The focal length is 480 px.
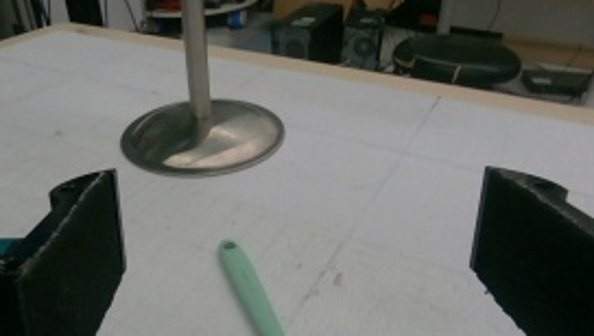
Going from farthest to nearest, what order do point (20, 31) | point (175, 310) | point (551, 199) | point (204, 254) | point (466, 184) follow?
point (20, 31) → point (466, 184) → point (204, 254) → point (175, 310) → point (551, 199)

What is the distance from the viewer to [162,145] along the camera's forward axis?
40.0 centimetres

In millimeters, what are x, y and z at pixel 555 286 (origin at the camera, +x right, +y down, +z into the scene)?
(42, 19, 81)

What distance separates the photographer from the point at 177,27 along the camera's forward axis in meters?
3.065

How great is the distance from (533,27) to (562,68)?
23.0 cm

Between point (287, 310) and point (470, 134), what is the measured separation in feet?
0.866

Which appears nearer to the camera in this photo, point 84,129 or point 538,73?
point 84,129

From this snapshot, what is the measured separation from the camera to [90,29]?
75.2 centimetres

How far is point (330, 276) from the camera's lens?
11.14 inches

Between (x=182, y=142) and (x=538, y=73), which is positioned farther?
(x=538, y=73)

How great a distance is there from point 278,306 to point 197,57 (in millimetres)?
221

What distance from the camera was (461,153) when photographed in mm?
409

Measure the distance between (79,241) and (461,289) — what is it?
246 mm

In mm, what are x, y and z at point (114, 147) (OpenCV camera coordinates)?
(-162, -18, 408)

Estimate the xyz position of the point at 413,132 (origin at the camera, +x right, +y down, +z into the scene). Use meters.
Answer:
(0.104, -0.032, 0.441)

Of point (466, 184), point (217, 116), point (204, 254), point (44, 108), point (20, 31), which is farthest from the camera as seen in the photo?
point (20, 31)

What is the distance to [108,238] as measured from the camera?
8.8 cm

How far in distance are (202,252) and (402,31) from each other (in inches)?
116.12

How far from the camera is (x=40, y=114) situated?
46.4 cm

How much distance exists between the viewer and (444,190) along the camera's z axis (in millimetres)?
363

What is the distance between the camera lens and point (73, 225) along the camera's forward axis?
0.073 meters

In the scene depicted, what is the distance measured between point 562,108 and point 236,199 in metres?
0.345
